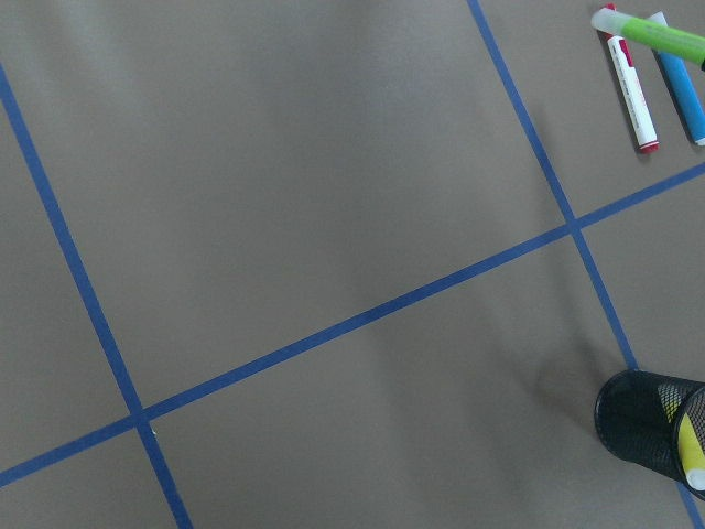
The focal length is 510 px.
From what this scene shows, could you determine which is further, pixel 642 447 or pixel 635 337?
pixel 635 337

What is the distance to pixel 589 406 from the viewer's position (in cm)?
45.3

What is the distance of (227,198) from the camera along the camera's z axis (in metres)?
0.419

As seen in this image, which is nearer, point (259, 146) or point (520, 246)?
point (259, 146)

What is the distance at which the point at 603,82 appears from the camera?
18.92 inches

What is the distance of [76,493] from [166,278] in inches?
6.87

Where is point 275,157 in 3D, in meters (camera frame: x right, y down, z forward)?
(-0.064, -0.092, 0.428)

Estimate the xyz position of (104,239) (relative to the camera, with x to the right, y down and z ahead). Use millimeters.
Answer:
(-195, -21, 402)

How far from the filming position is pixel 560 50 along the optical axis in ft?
1.561

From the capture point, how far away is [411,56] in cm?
45.3

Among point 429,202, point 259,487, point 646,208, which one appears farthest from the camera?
point 646,208

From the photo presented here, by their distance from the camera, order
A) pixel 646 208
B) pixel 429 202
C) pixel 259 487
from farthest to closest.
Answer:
1. pixel 646 208
2. pixel 429 202
3. pixel 259 487

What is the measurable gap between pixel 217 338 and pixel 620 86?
0.432 m

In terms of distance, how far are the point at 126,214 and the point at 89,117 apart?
0.273 feet

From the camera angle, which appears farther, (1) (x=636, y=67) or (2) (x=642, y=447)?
(1) (x=636, y=67)

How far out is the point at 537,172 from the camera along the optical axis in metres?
0.462

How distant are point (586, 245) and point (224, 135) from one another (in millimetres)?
333

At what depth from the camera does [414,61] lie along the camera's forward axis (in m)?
0.453

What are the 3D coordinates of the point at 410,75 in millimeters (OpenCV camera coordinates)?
(51, -169, 451)

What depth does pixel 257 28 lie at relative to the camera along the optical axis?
434mm

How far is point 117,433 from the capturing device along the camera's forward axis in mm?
393

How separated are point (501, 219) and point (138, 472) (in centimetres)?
36.3

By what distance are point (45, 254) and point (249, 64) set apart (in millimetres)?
223
